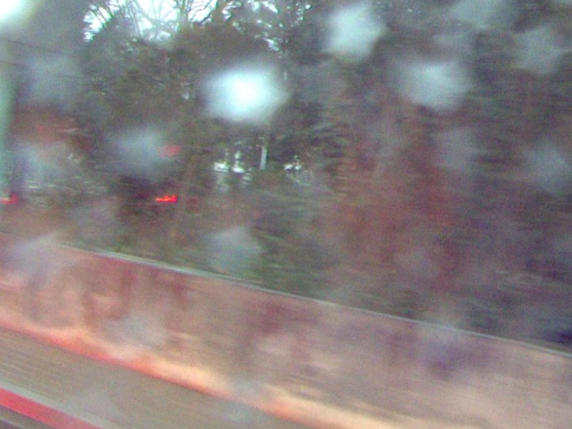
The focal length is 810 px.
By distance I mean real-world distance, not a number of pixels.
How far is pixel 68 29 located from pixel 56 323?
11.2ft

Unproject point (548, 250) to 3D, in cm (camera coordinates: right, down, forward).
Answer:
(205, 27, 612)

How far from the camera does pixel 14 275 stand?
7.55 metres

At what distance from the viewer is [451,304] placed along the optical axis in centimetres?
658

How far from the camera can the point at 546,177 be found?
603 centimetres

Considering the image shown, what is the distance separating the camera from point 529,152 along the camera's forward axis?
20.2ft

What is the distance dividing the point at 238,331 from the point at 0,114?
4516 millimetres

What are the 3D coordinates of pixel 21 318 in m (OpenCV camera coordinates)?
(-2.17, 0.85, 7.46)

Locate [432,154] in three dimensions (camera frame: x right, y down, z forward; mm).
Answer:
(1325, -522, 7251)

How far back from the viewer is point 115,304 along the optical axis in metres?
6.65

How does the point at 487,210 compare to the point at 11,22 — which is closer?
the point at 487,210

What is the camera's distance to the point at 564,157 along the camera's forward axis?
6044mm

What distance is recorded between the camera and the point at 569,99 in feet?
21.3

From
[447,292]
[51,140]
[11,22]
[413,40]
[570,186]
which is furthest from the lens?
[51,140]

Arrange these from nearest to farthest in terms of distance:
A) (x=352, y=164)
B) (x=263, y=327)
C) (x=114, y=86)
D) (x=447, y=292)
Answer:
(x=263, y=327)
(x=447, y=292)
(x=352, y=164)
(x=114, y=86)

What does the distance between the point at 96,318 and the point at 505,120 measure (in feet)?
11.9

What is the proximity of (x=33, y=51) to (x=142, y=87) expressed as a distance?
6.63m

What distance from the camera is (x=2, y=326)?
7601 millimetres

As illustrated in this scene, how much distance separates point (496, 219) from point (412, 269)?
1117mm

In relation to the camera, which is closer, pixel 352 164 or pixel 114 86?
pixel 352 164

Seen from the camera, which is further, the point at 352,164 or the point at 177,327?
the point at 352,164

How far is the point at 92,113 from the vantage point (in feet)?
52.1

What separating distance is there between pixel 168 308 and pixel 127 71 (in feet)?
35.1
